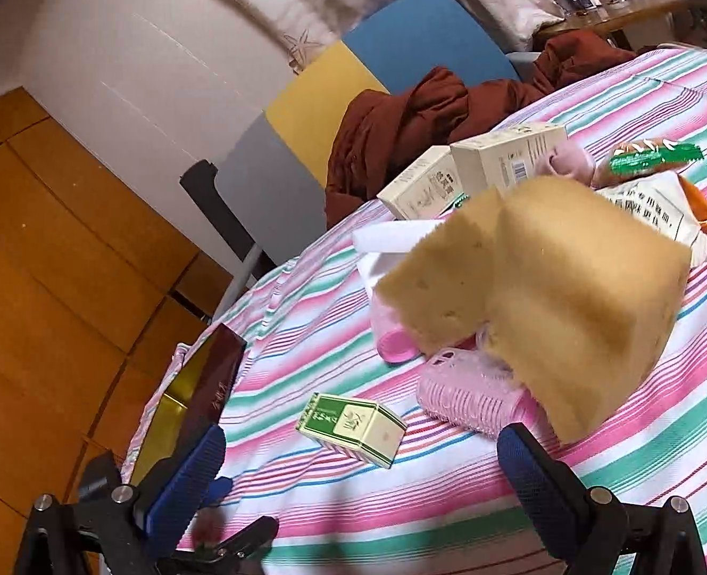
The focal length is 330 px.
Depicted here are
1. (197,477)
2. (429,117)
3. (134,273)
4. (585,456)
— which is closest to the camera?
(197,477)

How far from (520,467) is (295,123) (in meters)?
1.120

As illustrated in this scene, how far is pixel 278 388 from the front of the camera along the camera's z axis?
0.329m

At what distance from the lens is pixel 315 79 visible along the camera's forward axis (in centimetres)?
90.8

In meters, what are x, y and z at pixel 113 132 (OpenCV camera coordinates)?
(-1.235, -0.849, 1.215)

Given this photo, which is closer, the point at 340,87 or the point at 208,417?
the point at 208,417

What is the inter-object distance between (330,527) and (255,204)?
46.35 inches

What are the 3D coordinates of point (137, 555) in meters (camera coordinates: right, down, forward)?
(-0.045, 0.052, 0.038)

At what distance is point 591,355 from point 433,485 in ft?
0.357

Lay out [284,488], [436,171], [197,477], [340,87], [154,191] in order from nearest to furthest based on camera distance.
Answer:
[197,477], [284,488], [436,171], [340,87], [154,191]

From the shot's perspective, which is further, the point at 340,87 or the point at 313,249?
the point at 340,87

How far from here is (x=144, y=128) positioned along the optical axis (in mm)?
1219

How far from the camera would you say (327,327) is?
0.344 m

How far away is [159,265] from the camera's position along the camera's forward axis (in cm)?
138.9

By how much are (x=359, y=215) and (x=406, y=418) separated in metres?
0.382

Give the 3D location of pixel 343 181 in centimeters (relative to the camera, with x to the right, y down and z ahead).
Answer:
(-2.0, -20.5, 61.0)

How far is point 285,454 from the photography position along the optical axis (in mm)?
242

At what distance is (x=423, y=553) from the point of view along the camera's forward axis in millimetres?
116

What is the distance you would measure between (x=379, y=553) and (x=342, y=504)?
4.5cm

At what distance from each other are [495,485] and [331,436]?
9.7cm

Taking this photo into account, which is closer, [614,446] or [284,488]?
[614,446]

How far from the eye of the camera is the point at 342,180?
61.0 centimetres

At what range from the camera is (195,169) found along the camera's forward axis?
127.2 cm
